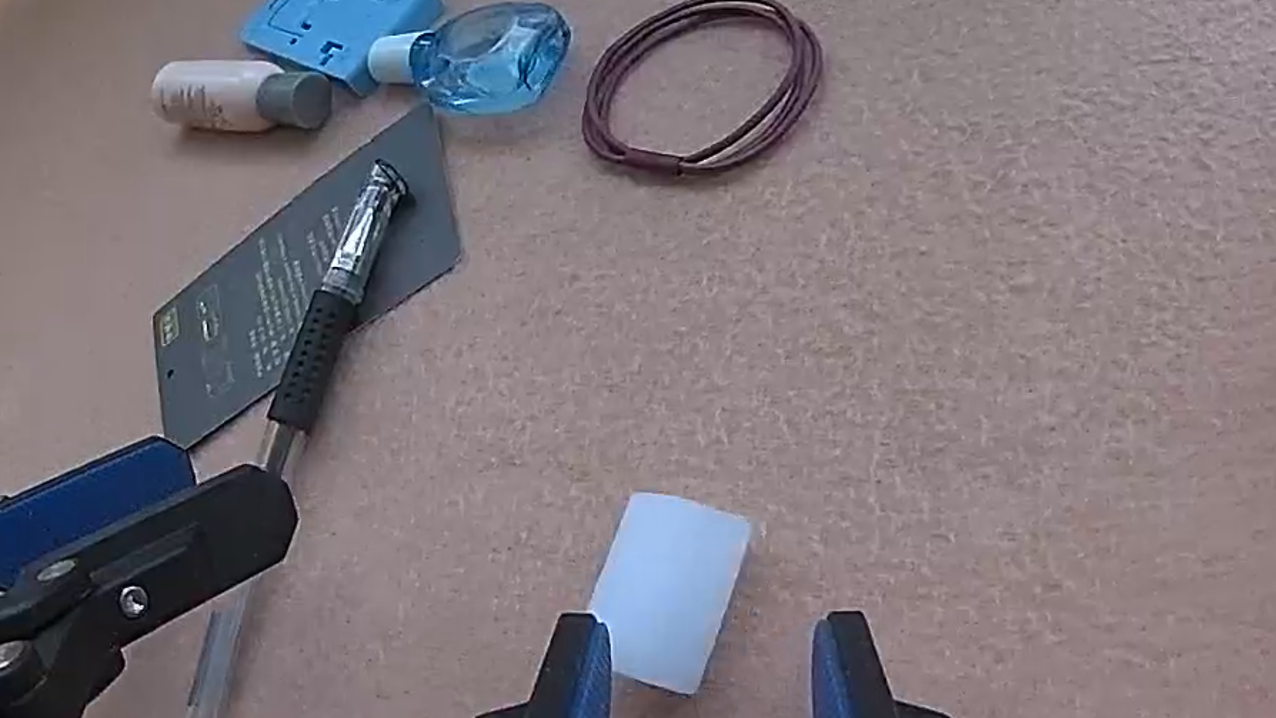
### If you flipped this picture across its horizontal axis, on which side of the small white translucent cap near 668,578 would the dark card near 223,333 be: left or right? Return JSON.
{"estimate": "left"}

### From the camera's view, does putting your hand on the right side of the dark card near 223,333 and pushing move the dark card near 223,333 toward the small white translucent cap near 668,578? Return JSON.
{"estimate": "no"}

